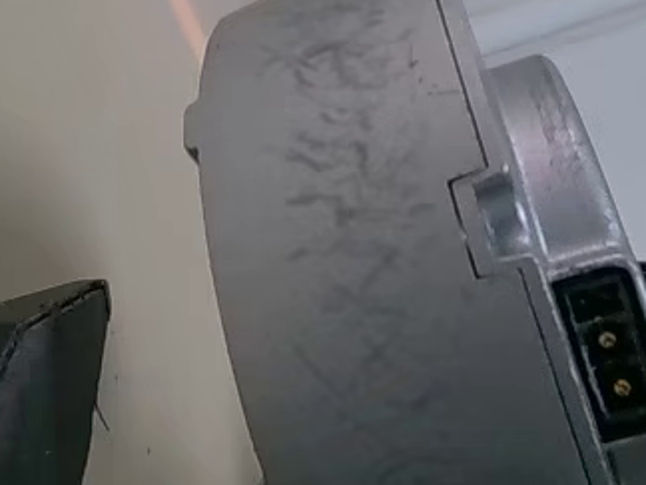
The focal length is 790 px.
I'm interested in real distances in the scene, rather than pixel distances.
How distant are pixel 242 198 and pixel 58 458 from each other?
0.119 feet

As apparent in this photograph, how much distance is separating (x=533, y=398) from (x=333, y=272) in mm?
23

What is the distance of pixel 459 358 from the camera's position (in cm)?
7.7

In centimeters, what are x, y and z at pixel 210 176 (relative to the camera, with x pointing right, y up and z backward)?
(-1.3, 0.7, -8.8)

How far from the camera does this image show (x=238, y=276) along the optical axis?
0.270ft

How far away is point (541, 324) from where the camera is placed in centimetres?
7.6

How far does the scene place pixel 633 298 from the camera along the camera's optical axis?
8.2 centimetres

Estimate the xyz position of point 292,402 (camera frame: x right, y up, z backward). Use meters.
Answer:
(-0.003, -0.016, -0.079)

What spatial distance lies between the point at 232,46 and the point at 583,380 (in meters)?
0.06

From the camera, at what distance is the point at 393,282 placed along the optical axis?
0.08 m

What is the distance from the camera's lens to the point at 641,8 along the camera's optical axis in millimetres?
849

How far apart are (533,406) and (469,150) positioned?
0.085 ft

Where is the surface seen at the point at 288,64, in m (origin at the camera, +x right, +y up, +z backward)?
(-0.004, 0.021, -0.093)

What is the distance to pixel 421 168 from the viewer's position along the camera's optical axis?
0.08 metres

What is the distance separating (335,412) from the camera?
7.9 centimetres

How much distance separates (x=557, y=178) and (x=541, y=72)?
0.057 ft

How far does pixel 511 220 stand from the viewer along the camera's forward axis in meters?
0.08
